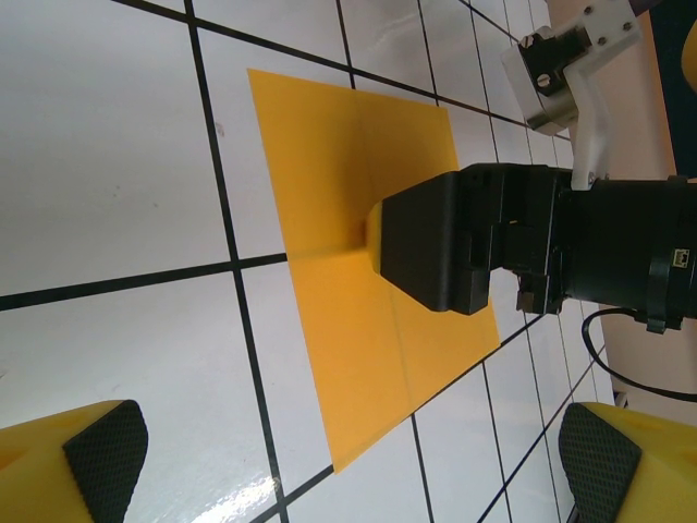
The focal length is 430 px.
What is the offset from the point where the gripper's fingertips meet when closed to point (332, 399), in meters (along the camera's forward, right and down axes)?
(0.111, -0.008, 0.030)

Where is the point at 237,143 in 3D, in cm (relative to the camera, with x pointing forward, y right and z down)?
(18.1, -4.6, -5.1)

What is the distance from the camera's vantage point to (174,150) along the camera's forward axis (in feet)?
0.525

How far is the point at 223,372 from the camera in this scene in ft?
0.538

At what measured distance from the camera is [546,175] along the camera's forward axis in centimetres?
16.7

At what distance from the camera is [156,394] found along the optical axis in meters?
0.144

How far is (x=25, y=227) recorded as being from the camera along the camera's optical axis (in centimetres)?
12.3

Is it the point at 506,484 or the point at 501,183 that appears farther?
the point at 506,484

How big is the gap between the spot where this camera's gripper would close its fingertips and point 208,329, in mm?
87

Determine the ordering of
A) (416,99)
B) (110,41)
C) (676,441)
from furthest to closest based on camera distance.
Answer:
(416,99), (110,41), (676,441)

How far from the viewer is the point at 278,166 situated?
197 millimetres

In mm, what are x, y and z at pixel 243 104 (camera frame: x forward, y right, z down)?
(187, -45, -70)

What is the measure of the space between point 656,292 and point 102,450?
0.187 m

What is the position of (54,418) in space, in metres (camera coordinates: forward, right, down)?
(0.081, -0.056, 0.029)

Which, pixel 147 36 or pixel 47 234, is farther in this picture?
pixel 147 36

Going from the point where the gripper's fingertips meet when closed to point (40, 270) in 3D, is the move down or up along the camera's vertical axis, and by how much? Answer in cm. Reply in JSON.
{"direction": "up", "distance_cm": 3.2}

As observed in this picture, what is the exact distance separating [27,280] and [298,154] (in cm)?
12.4

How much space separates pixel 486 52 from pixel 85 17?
367 millimetres

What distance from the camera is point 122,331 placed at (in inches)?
5.46

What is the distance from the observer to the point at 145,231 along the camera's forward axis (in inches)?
5.84

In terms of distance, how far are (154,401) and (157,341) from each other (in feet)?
0.065

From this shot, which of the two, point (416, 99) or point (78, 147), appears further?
point (416, 99)

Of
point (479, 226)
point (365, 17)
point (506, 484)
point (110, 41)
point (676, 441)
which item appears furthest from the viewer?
point (506, 484)

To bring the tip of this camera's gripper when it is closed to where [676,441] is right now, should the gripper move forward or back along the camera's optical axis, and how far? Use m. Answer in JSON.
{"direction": "back", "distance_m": 0.023}

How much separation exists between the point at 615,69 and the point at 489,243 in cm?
63.0

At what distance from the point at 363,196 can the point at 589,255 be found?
11.6 cm

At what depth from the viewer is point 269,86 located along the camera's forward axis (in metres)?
0.198
